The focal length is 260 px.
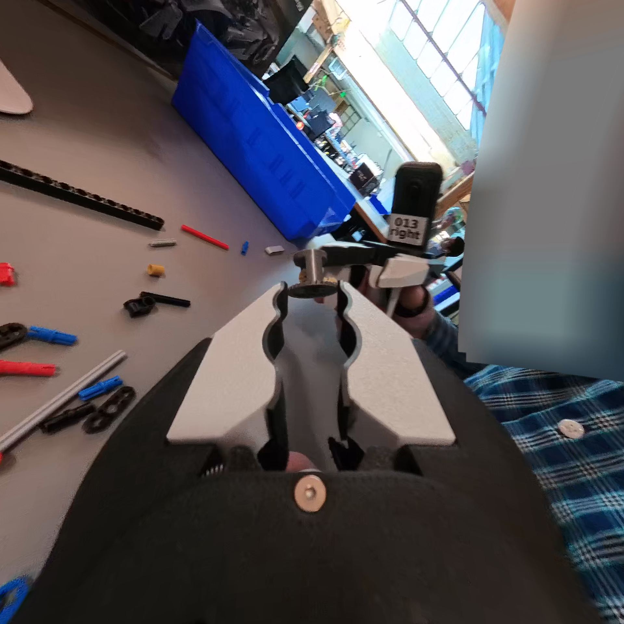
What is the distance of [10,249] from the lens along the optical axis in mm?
128

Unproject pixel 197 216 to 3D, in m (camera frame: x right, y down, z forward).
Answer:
(-0.116, -0.097, 0.265)

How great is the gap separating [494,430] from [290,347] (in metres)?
0.198

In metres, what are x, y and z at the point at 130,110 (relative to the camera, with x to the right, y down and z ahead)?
(-0.201, -0.223, 0.289)

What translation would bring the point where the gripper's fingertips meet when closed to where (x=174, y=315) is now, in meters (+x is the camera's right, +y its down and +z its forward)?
(-0.092, 0.018, 0.024)

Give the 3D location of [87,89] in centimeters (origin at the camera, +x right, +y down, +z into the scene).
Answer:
(-21.6, -21.4, 25.2)

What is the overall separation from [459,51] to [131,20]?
6.525 m

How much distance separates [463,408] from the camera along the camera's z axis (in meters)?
0.069

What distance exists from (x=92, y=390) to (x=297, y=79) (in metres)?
2.461

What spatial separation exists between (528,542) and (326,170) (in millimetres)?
591

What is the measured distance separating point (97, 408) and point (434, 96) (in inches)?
268.29

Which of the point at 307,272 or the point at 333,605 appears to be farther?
the point at 307,272

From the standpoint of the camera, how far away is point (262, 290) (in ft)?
0.896

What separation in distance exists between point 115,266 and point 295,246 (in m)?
0.284

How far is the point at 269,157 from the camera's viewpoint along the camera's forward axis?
1.195ft

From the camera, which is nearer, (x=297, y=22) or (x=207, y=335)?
(x=207, y=335)

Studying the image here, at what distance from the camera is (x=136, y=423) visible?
2.59 inches

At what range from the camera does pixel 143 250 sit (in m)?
0.188

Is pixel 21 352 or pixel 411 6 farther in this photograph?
pixel 411 6

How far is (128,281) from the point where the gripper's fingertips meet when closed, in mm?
117

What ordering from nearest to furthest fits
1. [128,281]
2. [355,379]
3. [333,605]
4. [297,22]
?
[333,605] < [355,379] < [128,281] < [297,22]

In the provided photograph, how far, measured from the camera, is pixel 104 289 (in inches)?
5.93

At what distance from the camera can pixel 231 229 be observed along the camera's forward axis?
300mm

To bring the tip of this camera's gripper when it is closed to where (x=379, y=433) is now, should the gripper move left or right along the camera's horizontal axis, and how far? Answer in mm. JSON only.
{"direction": "right", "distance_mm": 17}

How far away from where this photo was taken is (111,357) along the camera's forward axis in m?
0.128

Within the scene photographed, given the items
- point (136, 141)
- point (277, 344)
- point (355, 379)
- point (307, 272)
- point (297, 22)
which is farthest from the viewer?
point (297, 22)

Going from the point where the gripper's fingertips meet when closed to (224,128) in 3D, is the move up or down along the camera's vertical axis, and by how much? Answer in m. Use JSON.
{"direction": "up", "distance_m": 0.244}
